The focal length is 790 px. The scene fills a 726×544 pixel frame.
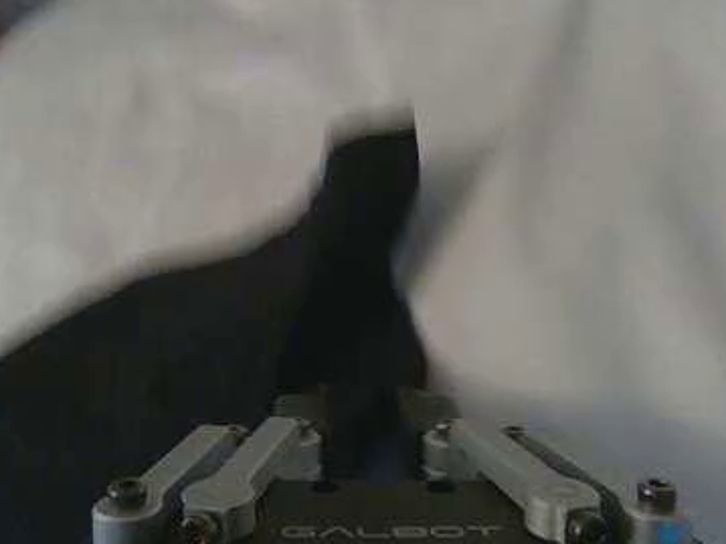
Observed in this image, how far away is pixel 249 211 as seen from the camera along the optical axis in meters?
0.430

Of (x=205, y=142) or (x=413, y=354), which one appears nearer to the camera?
(x=413, y=354)

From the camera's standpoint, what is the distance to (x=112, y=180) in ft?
1.780

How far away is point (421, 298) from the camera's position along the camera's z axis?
30.0 centimetres

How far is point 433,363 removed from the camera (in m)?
0.276

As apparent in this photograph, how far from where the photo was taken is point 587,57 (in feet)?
1.086

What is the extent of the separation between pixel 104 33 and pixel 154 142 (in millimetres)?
345

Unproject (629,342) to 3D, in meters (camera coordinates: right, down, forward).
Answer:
(0.078, 0.021, 0.238)

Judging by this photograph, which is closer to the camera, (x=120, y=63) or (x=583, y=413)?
(x=583, y=413)

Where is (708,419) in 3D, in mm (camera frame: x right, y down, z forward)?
(89, 38, 211)

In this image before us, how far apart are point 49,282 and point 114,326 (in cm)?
12.3

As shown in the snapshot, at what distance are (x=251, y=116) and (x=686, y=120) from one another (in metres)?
0.294

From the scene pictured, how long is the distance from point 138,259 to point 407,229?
195 millimetres

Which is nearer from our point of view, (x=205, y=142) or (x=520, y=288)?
(x=520, y=288)

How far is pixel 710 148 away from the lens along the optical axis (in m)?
0.262

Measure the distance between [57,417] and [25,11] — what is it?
3.155 meters

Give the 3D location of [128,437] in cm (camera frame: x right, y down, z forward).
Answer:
(-9.8, 6.9, 33.0)

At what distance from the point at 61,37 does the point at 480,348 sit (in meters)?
0.846

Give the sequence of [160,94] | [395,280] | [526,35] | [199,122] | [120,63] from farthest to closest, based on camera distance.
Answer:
1. [120,63]
2. [160,94]
3. [199,122]
4. [526,35]
5. [395,280]

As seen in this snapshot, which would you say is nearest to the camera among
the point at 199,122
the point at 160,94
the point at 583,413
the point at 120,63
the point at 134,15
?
the point at 583,413

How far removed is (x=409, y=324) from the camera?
0.959 feet

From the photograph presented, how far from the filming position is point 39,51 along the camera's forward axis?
0.949m

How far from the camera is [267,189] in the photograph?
435 mm
